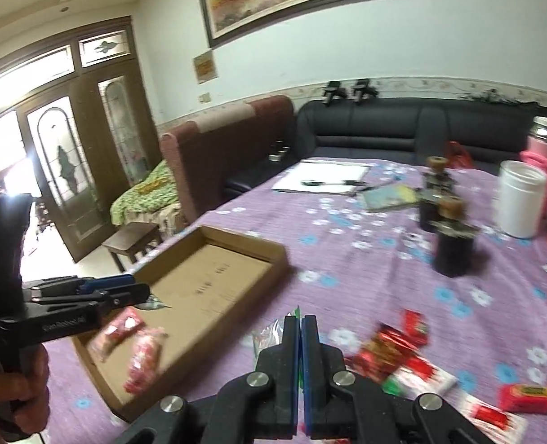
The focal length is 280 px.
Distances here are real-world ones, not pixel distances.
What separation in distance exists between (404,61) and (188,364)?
1.774m

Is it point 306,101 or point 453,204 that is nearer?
point 453,204

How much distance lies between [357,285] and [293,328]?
9.49 inches

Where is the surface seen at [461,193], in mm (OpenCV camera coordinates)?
(337, -60, 415)

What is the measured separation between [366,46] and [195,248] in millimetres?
1646

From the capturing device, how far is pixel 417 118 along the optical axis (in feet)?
4.070

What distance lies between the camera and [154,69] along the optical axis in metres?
2.808

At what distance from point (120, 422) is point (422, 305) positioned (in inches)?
14.50

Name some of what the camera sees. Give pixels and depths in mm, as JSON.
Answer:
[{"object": "box", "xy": [277, 257], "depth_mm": 358}, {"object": "red-pink packets", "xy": [144, 359], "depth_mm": 263}, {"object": "white canister", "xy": [519, 199], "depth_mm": 290}, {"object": "pen", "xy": [323, 183], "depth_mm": 632}, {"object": "black sofa", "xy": [391, 127], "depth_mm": 1336}, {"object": "booklet", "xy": [391, 198], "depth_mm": 496}]

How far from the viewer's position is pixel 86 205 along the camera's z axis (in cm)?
267.6

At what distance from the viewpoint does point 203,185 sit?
1.532 metres

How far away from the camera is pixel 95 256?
2.547 metres

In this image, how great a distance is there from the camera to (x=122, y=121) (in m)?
2.851

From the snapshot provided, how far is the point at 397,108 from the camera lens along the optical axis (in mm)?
1319

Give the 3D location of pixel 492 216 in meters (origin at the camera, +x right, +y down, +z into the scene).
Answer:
(0.378, -0.020, 0.371)

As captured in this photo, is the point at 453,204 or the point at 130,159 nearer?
the point at 453,204

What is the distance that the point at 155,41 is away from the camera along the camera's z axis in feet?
8.410
